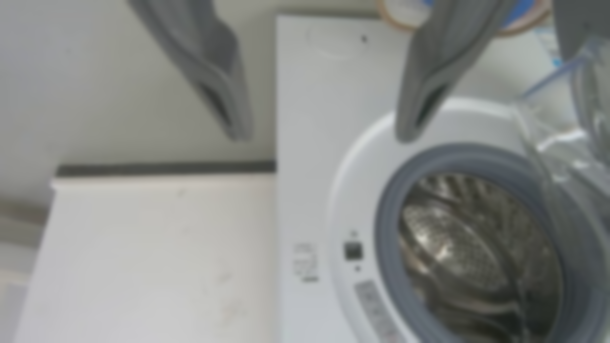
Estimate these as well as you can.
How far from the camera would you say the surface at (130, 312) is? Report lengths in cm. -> 100 centimeters.
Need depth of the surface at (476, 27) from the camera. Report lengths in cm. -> 7 centimeters.
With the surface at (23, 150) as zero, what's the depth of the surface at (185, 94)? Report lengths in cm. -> -18 centimeters.
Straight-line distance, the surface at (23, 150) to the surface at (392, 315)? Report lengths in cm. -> 118 centimeters.
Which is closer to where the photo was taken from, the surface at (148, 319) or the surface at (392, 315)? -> The surface at (392, 315).
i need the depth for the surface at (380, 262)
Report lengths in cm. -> 48 centimeters.
